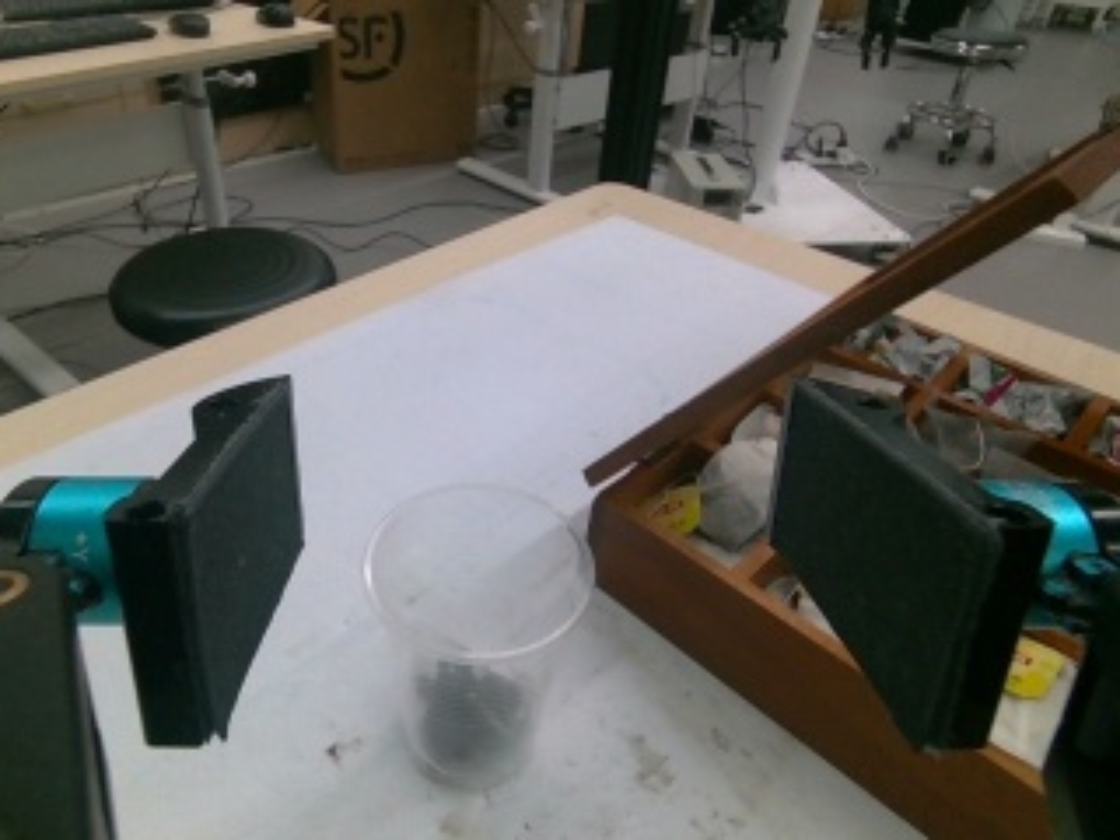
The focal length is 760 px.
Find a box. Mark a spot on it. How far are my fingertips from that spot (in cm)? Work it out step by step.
Where the fingertips would meet: pixel (534, 470), depth: about 11.4 cm
Box: pixel (400, 61), depth: about 243.8 cm
Forward = object depth - fingertip depth = 243.8 - 11.4 = 232.4 cm
Right of the fingertips: about -23.1 cm
Down from the fingertips: about -116.3 cm
Straight-line distance = sqrt(forward^2 + right^2 + down^2) = sqrt(232.4^2 + (-23.1)^2 + (-116.3)^2) = 260.9 cm
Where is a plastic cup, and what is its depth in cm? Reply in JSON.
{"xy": [477, 554], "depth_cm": 26.6}
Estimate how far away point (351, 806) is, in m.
0.265
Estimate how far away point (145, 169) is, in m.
1.809
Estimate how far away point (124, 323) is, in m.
1.010
